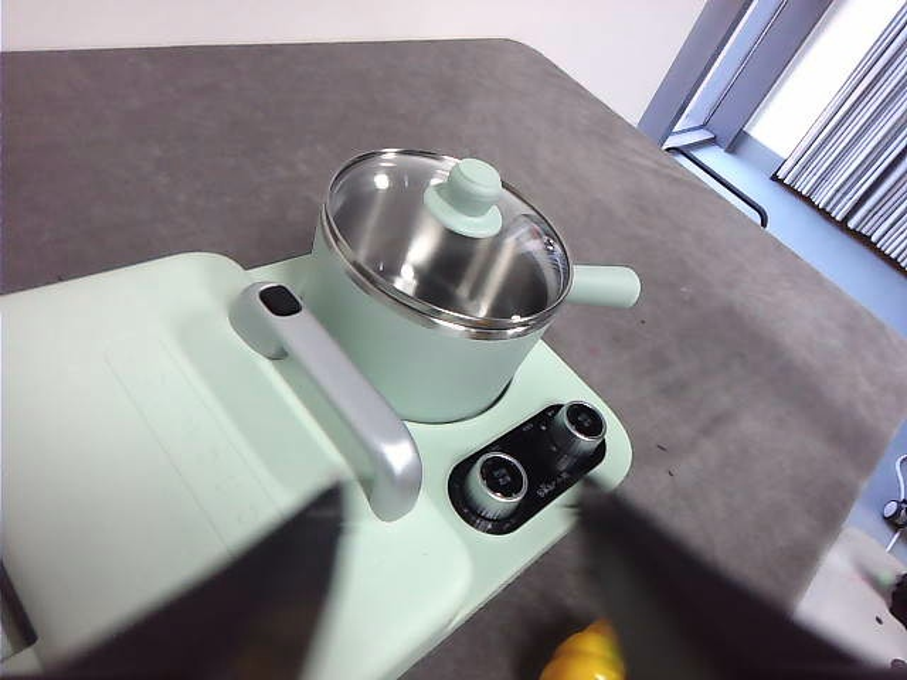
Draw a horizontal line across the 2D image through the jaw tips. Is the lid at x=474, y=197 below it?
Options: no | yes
no
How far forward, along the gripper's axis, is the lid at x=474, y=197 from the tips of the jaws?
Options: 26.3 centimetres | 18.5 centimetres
26.3 centimetres
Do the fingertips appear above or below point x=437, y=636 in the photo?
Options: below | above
above
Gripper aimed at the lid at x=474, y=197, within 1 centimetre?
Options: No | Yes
No
